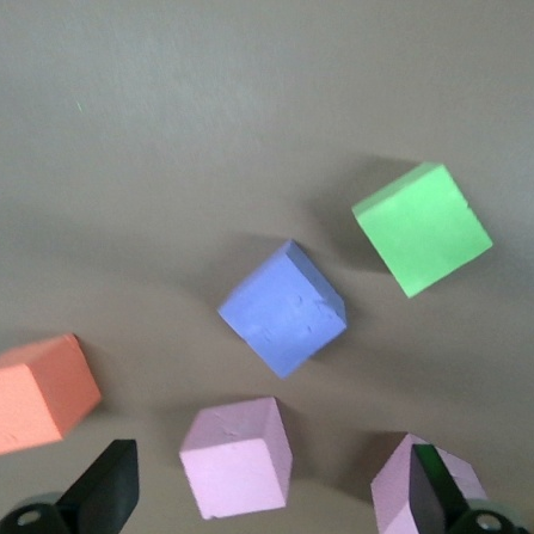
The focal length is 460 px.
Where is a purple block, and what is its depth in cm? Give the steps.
Location: (284, 310)
Edge pixels: (252, 273), (319, 348)
Span in the image = sqrt((319 - 252)**2 + (348 - 273)**2) = 101 px
Real span ~ 6.6 cm
Distance = focal length * real span / span in the image = 460 * 6.6 / 101 = 30.1 cm
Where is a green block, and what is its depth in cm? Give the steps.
Location: (421, 223)
Edge pixels: (379, 254), (465, 200)
Span in the image = sqrt((465 - 379)**2 + (254 - 200)**2) = 102 px
Real span ~ 5.9 cm
Distance = focal length * real span / span in the image = 460 * 5.9 / 102 = 26.6 cm
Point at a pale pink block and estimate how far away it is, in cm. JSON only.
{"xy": [397, 526], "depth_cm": 33.7}
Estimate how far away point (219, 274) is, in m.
0.352
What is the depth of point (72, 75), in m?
0.317
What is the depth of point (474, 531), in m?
0.102
